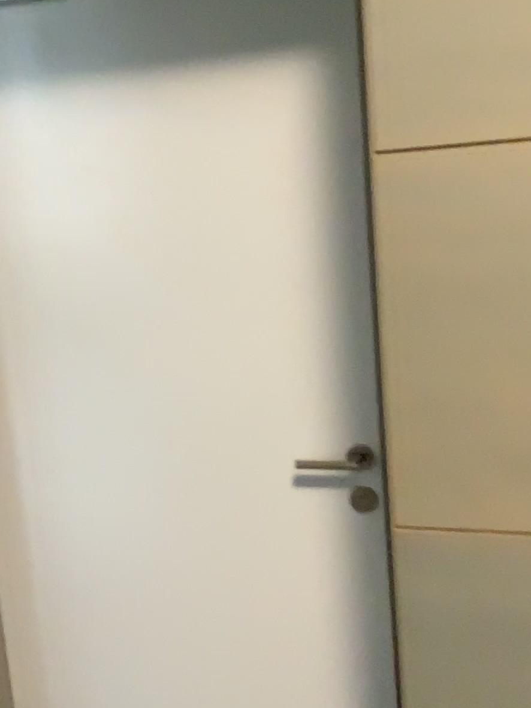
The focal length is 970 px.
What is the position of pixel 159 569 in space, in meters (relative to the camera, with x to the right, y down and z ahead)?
(-0.23, 0.46, 2.05)

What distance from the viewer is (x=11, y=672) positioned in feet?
7.31

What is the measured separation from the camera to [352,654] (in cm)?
196

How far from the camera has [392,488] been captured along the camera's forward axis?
1356mm

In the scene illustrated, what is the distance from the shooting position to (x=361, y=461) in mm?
1867

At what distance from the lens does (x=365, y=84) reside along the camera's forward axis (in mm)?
1219

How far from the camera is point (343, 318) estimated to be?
71.5 inches

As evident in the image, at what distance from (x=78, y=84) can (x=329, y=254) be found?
59 cm

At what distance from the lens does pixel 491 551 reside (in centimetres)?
130

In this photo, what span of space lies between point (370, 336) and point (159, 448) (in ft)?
1.66

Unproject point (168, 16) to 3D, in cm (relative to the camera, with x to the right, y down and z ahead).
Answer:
(-18, -62, 177)

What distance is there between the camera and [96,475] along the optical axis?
204 cm

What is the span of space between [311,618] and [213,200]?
86cm

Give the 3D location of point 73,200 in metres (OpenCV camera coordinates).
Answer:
(-0.38, -0.31, 1.91)

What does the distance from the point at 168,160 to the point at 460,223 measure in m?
0.78

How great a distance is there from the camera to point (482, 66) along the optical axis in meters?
1.17
